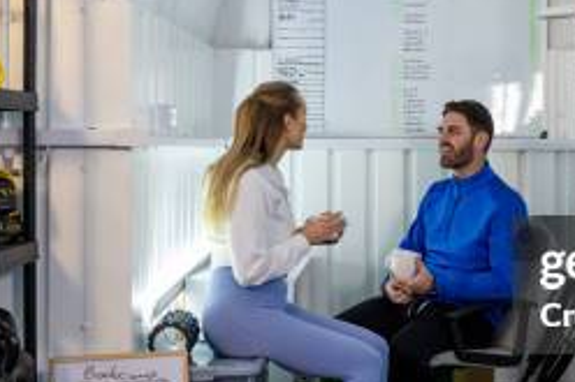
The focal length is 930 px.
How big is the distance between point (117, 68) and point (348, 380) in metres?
1.23

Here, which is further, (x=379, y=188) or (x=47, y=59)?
(x=379, y=188)

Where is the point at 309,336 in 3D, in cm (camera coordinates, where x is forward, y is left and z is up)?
(304, -8, -47)

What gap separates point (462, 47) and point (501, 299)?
4.17ft

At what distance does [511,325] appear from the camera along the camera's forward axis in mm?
3381

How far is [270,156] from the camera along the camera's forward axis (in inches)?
122

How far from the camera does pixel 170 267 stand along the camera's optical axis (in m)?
3.58

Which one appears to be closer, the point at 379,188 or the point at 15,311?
the point at 15,311

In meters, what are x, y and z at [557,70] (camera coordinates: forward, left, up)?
(4.15, -1.24, 0.55)

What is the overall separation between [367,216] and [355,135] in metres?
0.38

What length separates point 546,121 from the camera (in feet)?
13.6

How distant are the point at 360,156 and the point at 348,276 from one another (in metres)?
0.56

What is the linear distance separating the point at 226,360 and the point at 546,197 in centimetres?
179

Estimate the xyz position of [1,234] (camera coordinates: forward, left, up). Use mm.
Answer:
(2705, 787, -118)

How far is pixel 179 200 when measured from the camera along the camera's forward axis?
147 inches

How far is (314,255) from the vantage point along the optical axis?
430 centimetres

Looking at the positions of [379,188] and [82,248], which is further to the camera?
[379,188]

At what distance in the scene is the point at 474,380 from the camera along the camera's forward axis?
3757mm

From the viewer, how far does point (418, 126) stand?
14.0ft

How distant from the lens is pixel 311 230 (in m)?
3.12

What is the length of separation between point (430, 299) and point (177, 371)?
1212mm
